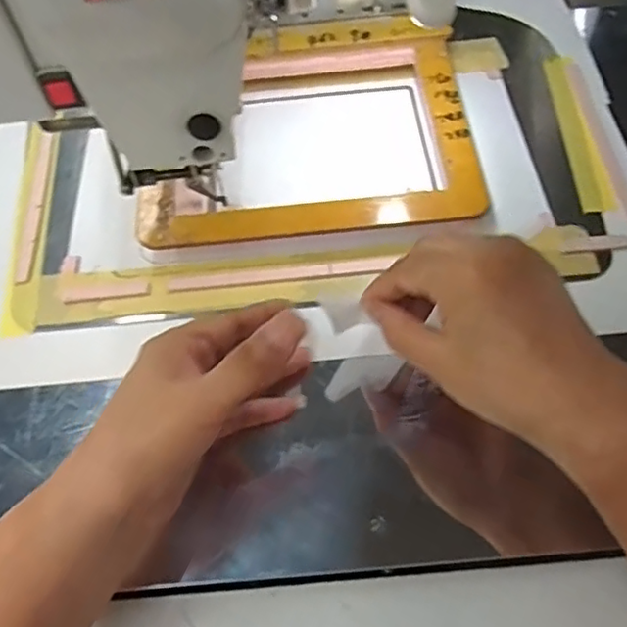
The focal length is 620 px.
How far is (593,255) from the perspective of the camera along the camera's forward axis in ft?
1.351

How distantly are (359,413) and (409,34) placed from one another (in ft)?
0.987

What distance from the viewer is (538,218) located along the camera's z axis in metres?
0.429

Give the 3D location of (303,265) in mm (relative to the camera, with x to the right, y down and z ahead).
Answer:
(-7, -32, 424)

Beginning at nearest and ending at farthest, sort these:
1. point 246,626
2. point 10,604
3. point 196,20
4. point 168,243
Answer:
1. point 10,604
2. point 196,20
3. point 246,626
4. point 168,243

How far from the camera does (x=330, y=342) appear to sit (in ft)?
1.281

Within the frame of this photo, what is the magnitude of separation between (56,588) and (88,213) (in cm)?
28.5

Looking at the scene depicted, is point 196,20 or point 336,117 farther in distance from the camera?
point 336,117

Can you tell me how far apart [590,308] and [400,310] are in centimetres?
15.4

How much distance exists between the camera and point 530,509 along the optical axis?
38.5 centimetres

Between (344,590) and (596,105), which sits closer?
(344,590)

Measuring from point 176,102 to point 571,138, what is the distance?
29.8 cm

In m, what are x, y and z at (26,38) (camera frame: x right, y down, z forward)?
(-0.136, -0.131, 0.296)

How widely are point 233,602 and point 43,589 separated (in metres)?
0.115

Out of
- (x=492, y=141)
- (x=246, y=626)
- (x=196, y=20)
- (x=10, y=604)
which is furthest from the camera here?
(x=492, y=141)

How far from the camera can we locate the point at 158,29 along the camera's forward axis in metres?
0.288

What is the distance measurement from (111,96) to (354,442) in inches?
9.11

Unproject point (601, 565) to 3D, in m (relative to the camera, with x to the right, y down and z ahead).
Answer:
(0.152, 0.133, 0.330)

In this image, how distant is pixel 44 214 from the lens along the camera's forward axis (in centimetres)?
46.1

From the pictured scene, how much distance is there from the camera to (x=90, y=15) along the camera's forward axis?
0.278 metres

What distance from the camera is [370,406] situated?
42.6 centimetres

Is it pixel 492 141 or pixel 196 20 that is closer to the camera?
pixel 196 20

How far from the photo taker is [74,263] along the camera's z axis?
0.437 meters
